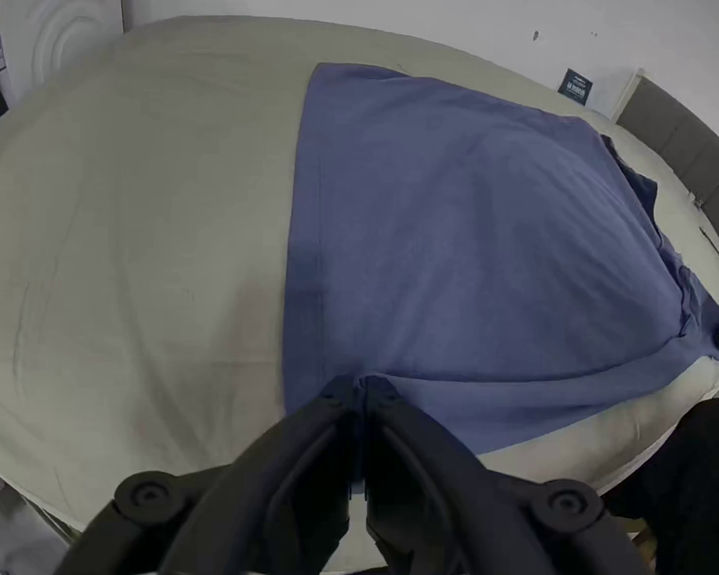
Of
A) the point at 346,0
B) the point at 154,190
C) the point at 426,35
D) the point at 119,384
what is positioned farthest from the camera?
the point at 426,35

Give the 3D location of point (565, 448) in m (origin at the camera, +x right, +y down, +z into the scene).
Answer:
(0.131, 0.108, 0.141)

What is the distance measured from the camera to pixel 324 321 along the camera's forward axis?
158 millimetres

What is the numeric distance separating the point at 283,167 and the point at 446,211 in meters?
0.14

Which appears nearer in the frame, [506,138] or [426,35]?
[506,138]

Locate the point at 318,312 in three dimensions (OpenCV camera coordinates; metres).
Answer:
(-0.022, 0.014, 0.161)

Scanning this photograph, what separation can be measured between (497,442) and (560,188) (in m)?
0.28

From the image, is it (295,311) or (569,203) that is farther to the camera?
(569,203)

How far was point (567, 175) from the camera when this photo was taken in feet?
0.96

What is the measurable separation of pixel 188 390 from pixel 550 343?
0.22 m

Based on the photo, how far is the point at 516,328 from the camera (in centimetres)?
17.6

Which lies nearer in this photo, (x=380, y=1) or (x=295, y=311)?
(x=295, y=311)

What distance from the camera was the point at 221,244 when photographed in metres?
0.17

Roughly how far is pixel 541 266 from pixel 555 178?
154 mm

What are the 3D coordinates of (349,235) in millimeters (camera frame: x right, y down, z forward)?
(-6, -34, 192)

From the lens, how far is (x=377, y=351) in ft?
0.50

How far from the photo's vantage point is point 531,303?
0.19 meters

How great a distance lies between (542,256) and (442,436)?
7.81 inches

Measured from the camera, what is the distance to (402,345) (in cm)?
15.6

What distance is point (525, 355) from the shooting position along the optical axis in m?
0.17

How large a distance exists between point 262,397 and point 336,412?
0.06 m

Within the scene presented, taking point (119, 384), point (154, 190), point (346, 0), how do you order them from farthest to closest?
point (346, 0) > point (154, 190) > point (119, 384)

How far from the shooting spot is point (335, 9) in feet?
2.28
